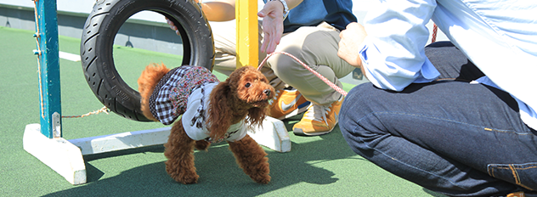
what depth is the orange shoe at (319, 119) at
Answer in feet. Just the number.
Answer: 8.1
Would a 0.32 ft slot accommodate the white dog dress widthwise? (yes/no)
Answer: no
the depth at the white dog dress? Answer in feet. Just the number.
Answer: 6.3
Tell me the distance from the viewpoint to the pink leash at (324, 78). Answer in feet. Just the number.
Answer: 5.9
